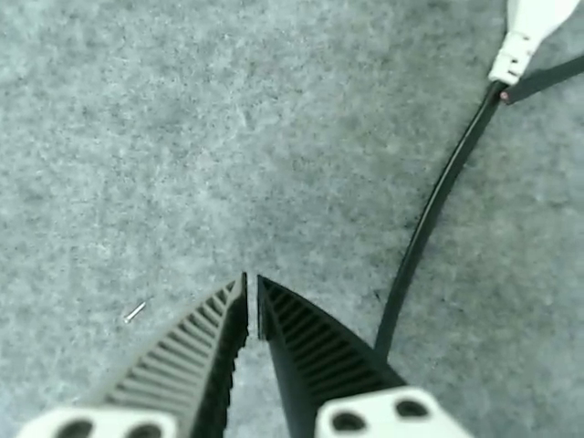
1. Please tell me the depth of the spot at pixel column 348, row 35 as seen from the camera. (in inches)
5.6 inches or so.
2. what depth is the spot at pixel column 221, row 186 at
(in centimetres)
I'd say 14.6 centimetres.
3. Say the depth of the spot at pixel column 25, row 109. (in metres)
About 0.143 metres.
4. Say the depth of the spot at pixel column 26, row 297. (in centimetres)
I'd say 14.9 centimetres.
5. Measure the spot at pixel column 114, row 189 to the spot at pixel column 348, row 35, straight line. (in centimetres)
That's roughly 9.7 centimetres.
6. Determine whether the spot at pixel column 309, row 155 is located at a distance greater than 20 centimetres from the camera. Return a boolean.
False
